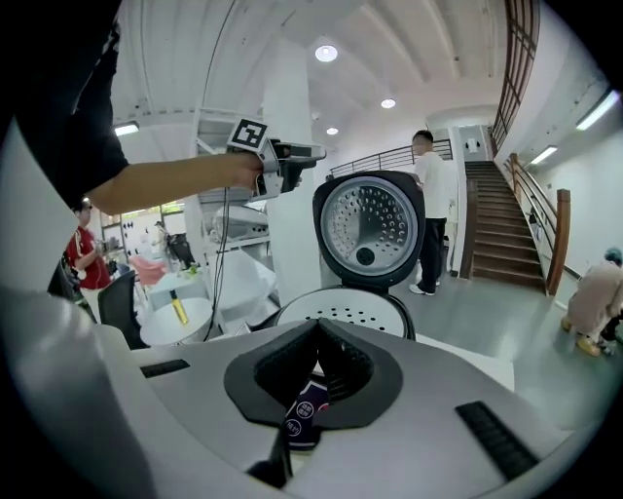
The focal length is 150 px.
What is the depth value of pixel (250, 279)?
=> The distance from the camera to pixel (250, 279) is 131.0 cm.
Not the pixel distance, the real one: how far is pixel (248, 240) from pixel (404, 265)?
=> The Euclidean distance from pixel (248, 240) to pixel (404, 265) measures 91.9 cm.
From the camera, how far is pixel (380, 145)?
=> The distance between the lens and pixel (380, 145) is 558.4 cm.
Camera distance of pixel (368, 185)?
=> From where the picture was taken, pixel (368, 185) is about 29.7 cm away.
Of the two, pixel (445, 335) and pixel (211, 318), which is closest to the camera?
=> Pixel (445, 335) and pixel (211, 318) differ in depth, and the closer of them is pixel (211, 318).
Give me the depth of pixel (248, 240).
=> The depth of pixel (248, 240) is 93.2 cm.
